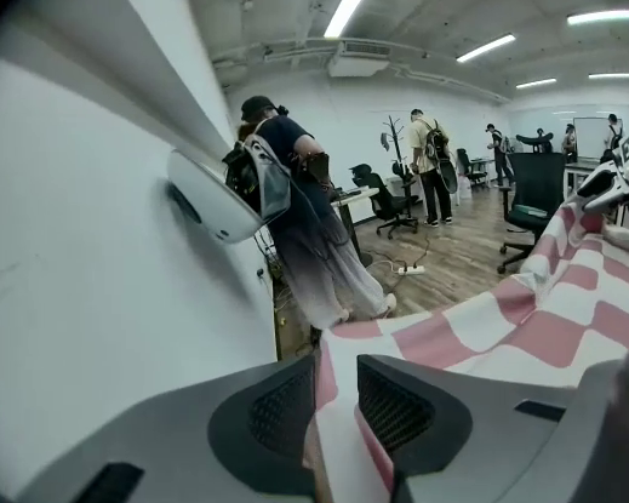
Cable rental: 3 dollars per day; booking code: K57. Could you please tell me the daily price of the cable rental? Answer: 3 dollars per day
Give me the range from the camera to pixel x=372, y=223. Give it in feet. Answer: From the viewpoint of this photo, pixel x=372, y=223 is 10.9ft away.
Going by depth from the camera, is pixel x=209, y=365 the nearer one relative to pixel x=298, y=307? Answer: yep
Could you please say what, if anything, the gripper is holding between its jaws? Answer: The gripper doesn't appear to be holding anything between its jaws.
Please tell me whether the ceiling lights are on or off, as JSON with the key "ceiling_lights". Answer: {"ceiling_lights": "on"}
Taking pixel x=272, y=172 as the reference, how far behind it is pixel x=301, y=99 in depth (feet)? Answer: Behind pixel x=272, y=172, at a greater camera distance, sits pixel x=301, y=99, by 6.7ft.
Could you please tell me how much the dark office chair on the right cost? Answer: Can't tell from the photo.
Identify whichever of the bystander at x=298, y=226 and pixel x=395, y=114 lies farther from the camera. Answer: Given the bystander at x=298, y=226 and pixel x=395, y=114, the farther one from the lens is pixel x=395, y=114.
